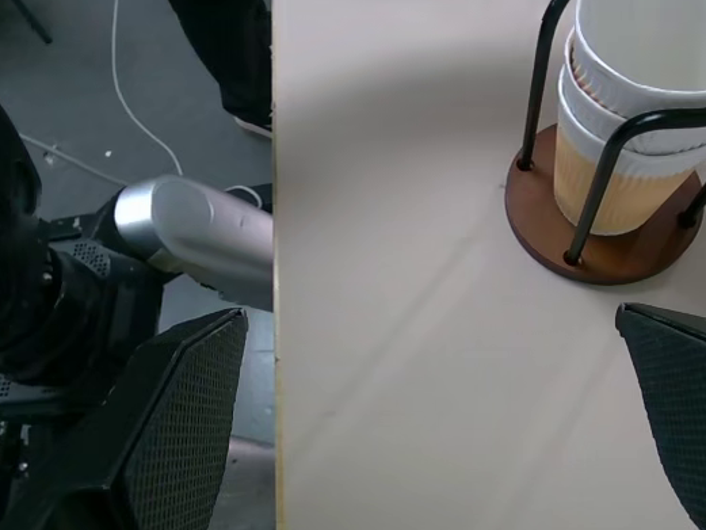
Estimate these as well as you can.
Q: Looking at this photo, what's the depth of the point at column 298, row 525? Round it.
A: 11 in
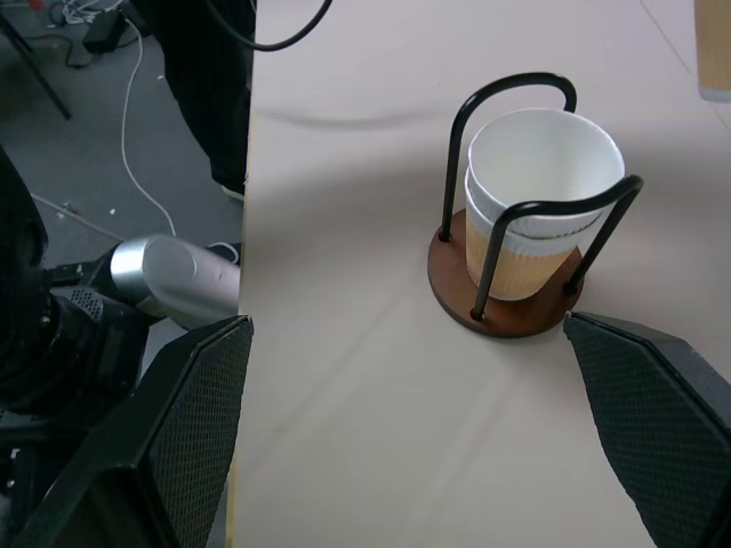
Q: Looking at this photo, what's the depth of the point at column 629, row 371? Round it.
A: 3 in
